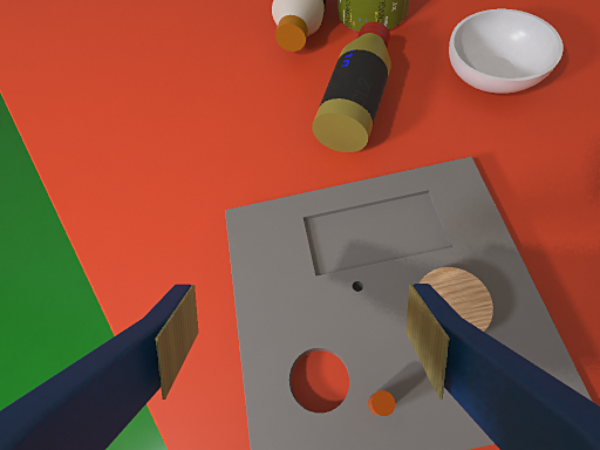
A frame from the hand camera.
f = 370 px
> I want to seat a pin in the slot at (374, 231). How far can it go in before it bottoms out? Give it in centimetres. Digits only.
0.5
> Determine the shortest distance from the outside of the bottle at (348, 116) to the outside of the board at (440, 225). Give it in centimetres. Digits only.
3.1
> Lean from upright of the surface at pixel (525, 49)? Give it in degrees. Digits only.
48
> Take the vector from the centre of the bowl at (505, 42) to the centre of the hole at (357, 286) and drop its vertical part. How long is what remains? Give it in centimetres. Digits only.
24.8
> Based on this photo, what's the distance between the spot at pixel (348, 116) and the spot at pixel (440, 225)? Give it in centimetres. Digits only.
10.7
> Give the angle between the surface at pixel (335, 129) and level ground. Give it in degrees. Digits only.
90
